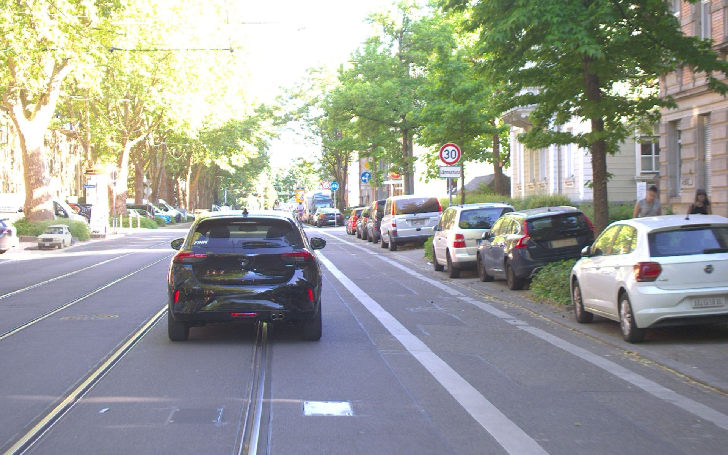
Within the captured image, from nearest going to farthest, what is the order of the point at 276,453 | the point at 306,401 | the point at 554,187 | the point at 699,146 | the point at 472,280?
the point at 276,453
the point at 306,401
the point at 472,280
the point at 699,146
the point at 554,187

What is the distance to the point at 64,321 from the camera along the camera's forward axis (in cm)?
1728

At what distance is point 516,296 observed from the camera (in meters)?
23.4

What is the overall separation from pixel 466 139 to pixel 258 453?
29.7m

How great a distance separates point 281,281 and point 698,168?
22.5 meters

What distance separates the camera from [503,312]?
19.7 m

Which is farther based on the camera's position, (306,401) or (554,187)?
(554,187)

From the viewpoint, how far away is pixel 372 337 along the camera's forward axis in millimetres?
15144

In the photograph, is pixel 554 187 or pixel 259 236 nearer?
pixel 259 236

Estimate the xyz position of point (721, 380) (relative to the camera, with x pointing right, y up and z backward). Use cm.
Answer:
(339, -147, -1223)

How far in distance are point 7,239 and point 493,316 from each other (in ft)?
100

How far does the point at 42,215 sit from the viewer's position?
62.0 metres

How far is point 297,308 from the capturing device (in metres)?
13.6

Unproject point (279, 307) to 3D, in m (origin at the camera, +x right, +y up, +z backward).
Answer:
(-0.85, -0.87, -13.45)

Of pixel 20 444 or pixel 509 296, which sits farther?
pixel 509 296

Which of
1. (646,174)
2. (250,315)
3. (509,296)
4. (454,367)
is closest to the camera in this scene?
(454,367)

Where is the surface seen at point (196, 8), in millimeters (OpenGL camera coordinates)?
(-8121, 10464, -63924)

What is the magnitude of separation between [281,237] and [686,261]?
15.1 feet

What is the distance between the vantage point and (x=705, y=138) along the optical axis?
3316 cm

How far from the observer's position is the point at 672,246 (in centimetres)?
1494

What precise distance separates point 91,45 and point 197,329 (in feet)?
163

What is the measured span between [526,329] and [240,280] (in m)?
5.06

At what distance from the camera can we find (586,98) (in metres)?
20.8
